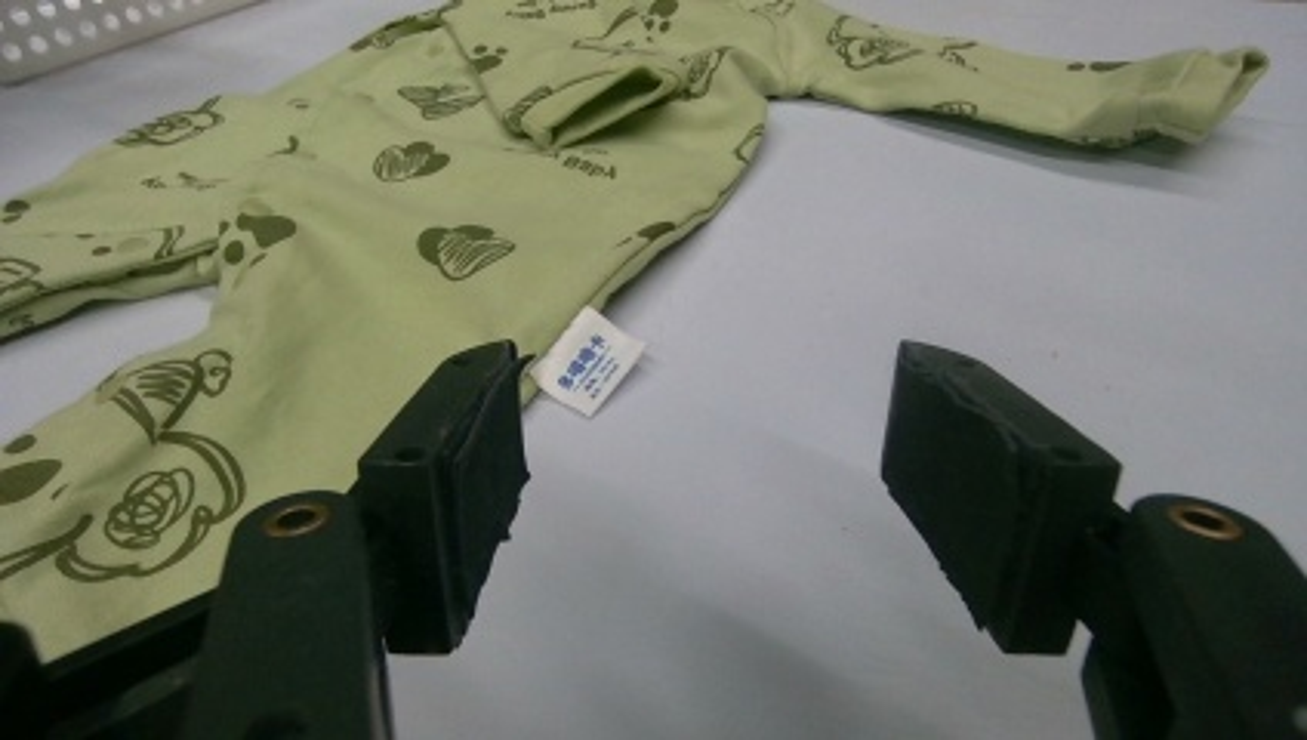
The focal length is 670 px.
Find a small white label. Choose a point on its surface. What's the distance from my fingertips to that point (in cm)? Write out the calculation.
Where the fingertips would meet: pixel (705, 409), depth ≈ 11.2 cm
Small white label: pixel (590, 362), depth ≈ 17.4 cm
Ahead = object depth - fingertip depth = 17.4 - 11.2 = 6.2 cm
Right of the fingertips ≈ -2.5 cm
Down from the fingertips ≈ -0.9 cm
Straight-line distance = sqrt(ahead^2 + right^2 + down^2) = sqrt(6.2^2 + (-2.5)^2 + (-0.9)^2) = 6.7 cm
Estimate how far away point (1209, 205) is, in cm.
21.5
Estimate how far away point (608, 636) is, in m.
0.125
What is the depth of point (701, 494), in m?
0.147
